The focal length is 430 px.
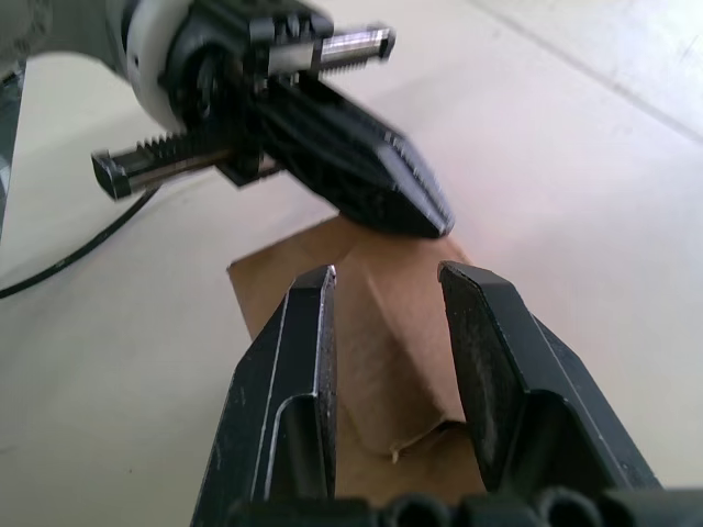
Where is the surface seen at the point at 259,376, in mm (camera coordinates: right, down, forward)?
(-14, 17, 64)

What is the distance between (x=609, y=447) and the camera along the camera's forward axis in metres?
0.057

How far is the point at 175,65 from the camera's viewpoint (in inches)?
5.18

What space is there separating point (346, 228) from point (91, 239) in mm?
177

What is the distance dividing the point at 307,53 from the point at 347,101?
2.0cm

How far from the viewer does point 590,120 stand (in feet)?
0.778

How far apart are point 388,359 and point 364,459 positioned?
0.92 inches

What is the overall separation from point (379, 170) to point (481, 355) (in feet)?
0.205

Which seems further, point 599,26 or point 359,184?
point 599,26

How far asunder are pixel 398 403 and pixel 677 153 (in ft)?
0.680

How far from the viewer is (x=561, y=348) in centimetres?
6.6

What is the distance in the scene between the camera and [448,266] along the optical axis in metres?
0.108

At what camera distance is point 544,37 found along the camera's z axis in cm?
29.2

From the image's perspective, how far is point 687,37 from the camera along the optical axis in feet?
0.852

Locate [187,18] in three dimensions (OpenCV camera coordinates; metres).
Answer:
(-0.049, -0.073, 0.127)

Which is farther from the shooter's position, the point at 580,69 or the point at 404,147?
the point at 580,69

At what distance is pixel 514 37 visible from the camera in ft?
0.980

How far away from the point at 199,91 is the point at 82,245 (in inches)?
5.83

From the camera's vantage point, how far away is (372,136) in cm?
12.4

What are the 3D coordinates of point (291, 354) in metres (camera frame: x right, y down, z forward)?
(-0.009, 0.014, 0.067)

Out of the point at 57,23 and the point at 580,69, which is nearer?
the point at 57,23
